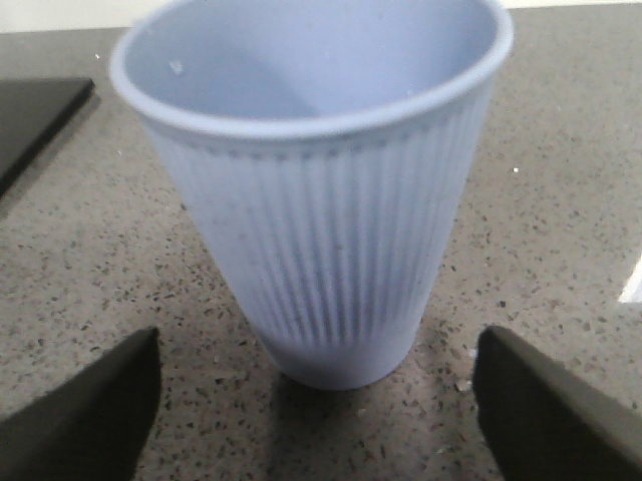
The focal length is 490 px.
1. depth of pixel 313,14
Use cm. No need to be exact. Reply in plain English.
The distance between the lens and pixel 313,14 is 14 centimeters.
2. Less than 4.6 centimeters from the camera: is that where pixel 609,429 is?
no
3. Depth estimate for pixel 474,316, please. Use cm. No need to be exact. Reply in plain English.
The camera sees pixel 474,316 at a depth of 18 centimeters.
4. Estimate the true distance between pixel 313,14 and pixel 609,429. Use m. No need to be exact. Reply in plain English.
The straight-line distance between pixel 313,14 and pixel 609,429 is 0.12 meters.
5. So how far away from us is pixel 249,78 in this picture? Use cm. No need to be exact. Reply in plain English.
Pixel 249,78 sits 14 centimeters from the camera.
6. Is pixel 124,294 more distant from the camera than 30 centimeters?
no
